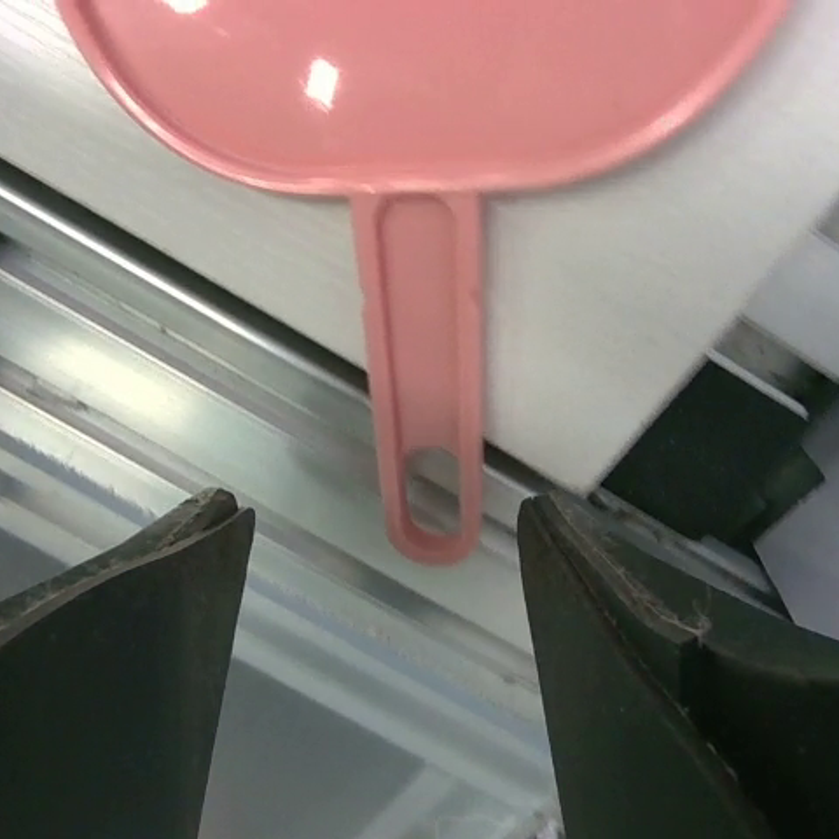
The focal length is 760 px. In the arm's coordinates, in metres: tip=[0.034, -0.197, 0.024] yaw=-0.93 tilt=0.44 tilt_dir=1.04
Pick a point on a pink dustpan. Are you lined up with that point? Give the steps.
Pink dustpan: at (406, 105)
Where the gripper would land: (388, 480)
Gap right in the picture ≈ 0.004 m
Gap up in the picture ≈ 0.073 m
Picture right, in the arm's axes = (cos(yaw), sin(yaw)) = (cos(-0.93), sin(-0.93)) = (0.598, -0.802)
Picture up, in the arm's axes = (-sin(yaw), cos(yaw)) = (0.802, 0.598)
Move = gap right * picture right + gap up * picture up = 0.004 * (0.598, -0.802) + 0.073 * (0.802, 0.598) = (0.061, 0.040) m
Target = tip + move = (0.034, -0.197) + (0.061, 0.040) = (0.095, -0.157) m
Length of the move = sqrt(0.061^2 + 0.040^2) = 0.073 m
Lined up (within 0.02 m)? 0.073 >= 0.02, so no
